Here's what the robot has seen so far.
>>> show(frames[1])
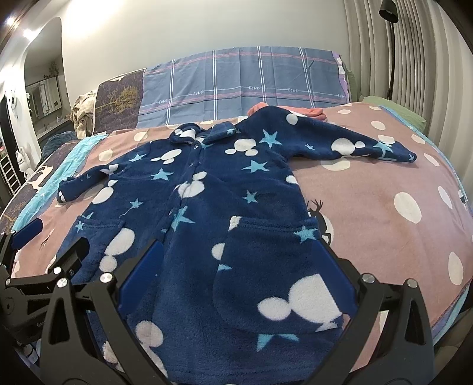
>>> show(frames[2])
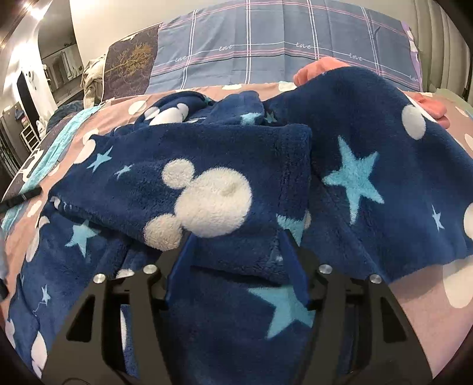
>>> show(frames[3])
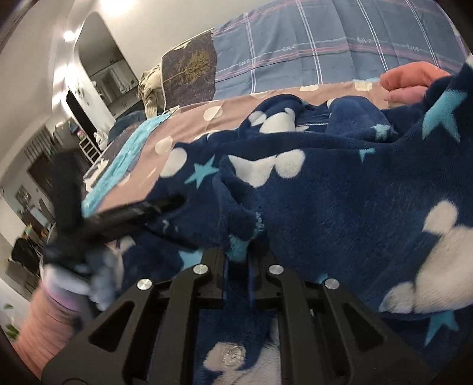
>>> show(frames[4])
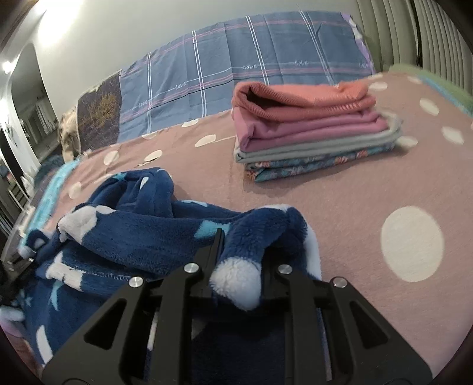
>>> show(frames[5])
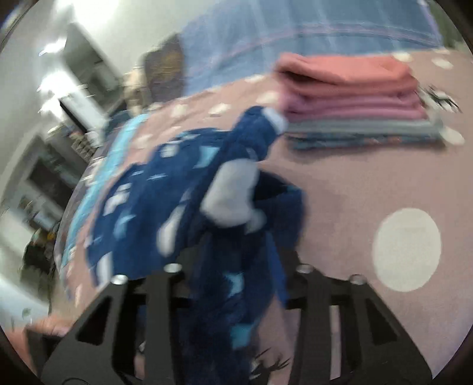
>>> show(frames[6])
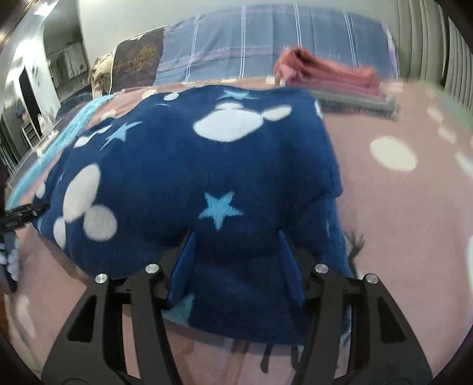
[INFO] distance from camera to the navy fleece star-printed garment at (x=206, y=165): 0.13 meters
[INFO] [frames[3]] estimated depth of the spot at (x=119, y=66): 2.55 meters
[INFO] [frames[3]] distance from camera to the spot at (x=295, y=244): 0.11 meters
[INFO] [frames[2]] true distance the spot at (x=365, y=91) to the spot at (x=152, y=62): 1.07 meters
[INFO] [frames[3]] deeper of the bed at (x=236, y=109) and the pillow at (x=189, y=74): The pillow
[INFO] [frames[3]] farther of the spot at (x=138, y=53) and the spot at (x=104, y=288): The spot at (x=138, y=53)
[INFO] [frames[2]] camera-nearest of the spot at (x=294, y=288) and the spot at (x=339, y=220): The spot at (x=294, y=288)
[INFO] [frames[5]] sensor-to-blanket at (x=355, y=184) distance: 0.15 meters
